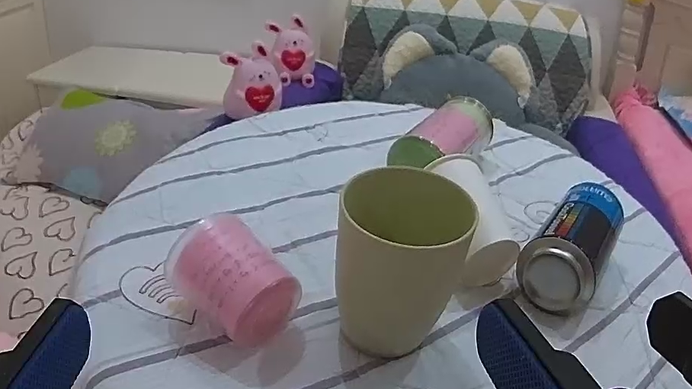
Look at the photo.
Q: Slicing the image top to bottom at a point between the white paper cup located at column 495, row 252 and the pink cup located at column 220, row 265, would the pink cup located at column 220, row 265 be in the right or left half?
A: Left.
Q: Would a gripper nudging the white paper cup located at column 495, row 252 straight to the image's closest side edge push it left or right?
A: Right.
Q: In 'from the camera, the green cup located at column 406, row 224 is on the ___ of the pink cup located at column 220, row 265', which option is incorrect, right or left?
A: Left.
